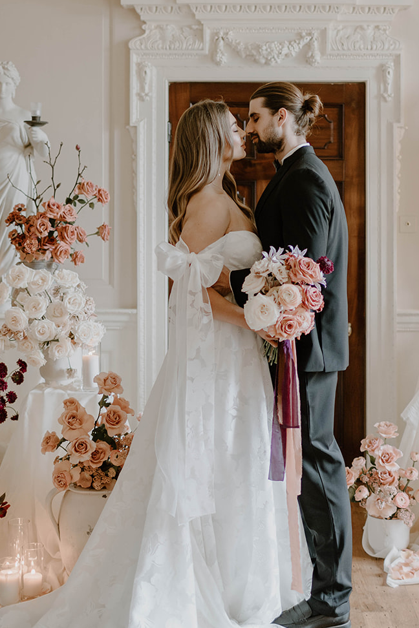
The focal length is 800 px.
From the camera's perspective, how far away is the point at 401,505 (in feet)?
11.7

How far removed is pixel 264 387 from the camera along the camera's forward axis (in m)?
2.75

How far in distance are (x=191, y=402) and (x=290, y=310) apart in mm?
469

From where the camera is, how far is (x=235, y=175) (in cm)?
485

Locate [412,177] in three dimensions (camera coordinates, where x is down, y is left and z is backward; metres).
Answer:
(-0.85, -1.25, -4.90)

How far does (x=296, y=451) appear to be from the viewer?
8.75 feet

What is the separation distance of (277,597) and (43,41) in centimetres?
372

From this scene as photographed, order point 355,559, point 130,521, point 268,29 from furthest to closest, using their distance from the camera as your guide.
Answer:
point 268,29, point 355,559, point 130,521

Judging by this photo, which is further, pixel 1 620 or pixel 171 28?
pixel 171 28

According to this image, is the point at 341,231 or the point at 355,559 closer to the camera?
the point at 341,231

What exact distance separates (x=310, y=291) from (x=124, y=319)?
2.61 meters

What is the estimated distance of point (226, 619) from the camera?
103 inches

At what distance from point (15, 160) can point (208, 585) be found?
2877 mm

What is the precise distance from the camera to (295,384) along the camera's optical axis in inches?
104

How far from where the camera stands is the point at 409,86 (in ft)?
16.0

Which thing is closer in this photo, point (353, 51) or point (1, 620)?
point (1, 620)

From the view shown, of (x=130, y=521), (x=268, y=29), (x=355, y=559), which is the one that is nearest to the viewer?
(x=130, y=521)

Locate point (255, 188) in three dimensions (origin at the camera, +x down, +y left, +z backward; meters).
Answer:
(-0.77, -0.28, -4.87)

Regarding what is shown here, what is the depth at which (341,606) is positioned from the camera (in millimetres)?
2911

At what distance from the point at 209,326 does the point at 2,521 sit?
149cm

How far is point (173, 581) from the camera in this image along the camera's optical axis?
2.51 metres

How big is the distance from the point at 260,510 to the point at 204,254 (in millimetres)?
875

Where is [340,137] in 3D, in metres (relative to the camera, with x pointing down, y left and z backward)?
(-1.08, -0.81, -4.89)
